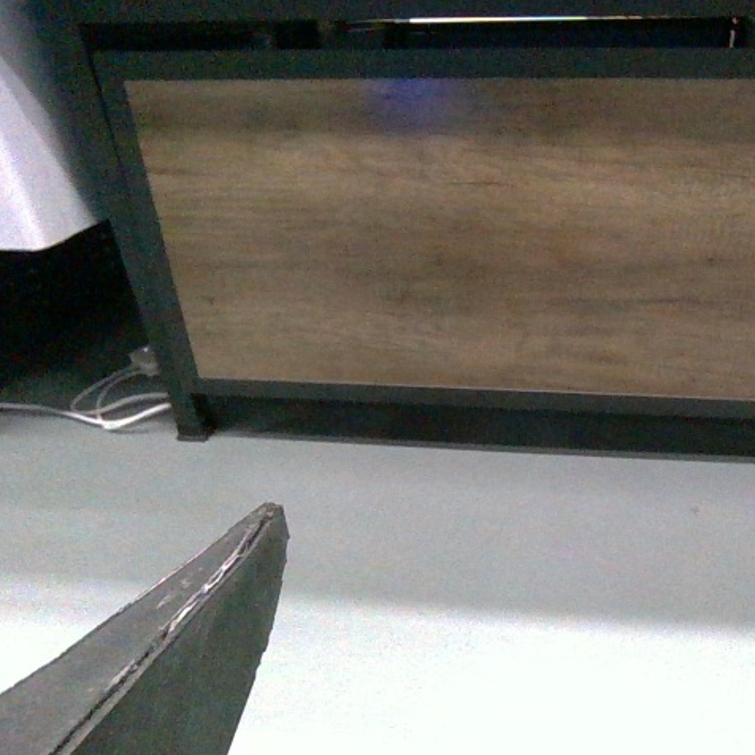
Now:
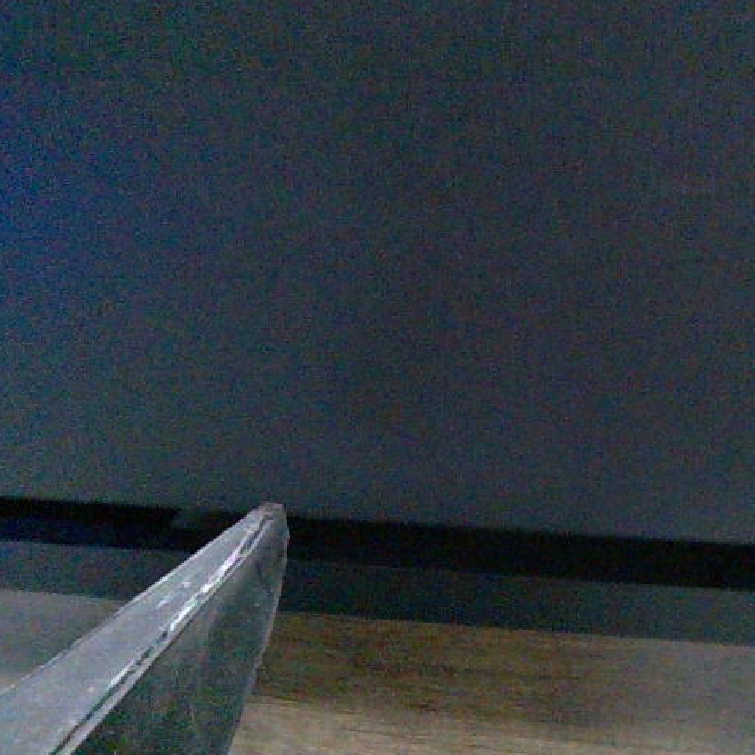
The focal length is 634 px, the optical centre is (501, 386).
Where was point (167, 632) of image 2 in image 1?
on the gripper
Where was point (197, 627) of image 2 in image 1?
on the gripper
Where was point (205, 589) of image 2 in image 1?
on the gripper
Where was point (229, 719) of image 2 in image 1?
on the gripper
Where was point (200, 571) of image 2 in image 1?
on the gripper
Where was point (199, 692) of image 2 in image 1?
on the gripper
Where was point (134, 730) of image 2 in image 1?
on the gripper
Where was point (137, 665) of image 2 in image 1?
on the gripper
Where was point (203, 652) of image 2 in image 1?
on the gripper
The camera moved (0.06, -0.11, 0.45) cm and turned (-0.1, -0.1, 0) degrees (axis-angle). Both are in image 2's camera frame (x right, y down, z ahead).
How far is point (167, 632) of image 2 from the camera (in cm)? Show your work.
Same point in image 1: it moves with the camera, so can't triangulate
Depth by eye ~ 7.0 cm
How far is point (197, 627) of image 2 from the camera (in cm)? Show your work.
Same point in image 1: it moves with the camera, so can't triangulate
Depth by eye ~ 7.5 cm
